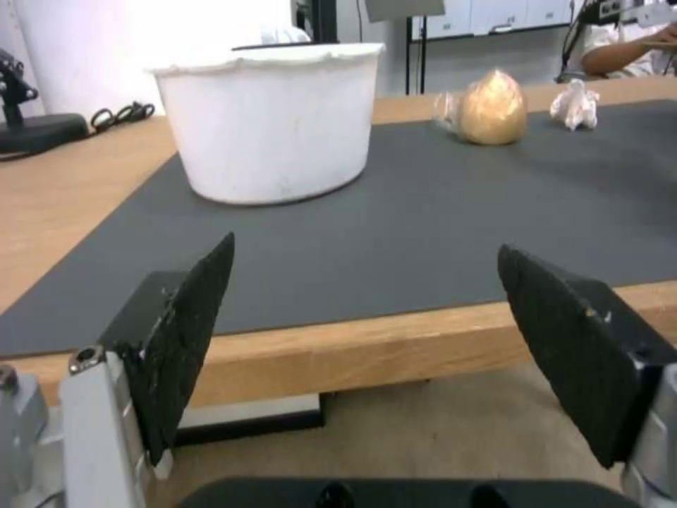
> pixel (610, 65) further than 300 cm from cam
Nope.
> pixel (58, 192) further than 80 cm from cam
Nope.
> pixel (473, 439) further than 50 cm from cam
Yep.
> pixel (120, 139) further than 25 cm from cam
Yep.
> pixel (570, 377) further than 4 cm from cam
Yep.
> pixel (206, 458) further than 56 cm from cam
Yep.
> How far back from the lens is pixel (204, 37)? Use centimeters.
Pixel (204, 37) is at a depth of 70.7 cm.
